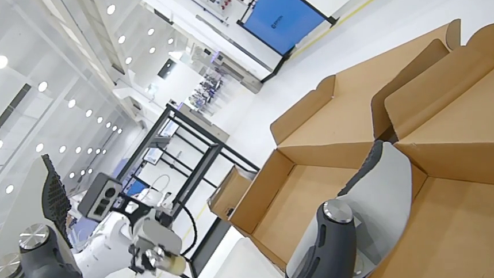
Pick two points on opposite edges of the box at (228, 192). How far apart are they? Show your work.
True size ≈ 29.5 cm
Opposite edges: (214, 213), (243, 170)
Apparent size = √((243 - 214)² + (213 - 170)²) = 52 px
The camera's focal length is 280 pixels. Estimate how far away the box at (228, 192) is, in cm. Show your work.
Distance from the camera = focal length × true size / apparent size = 280 × 29.5 / 52 = 158.8 cm
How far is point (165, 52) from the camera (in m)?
5.17
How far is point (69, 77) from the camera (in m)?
4.84
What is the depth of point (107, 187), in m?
0.41
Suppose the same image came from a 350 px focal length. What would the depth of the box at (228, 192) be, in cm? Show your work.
Distance from the camera = focal length × true size / apparent size = 350 × 29.5 / 52 = 198.6 cm
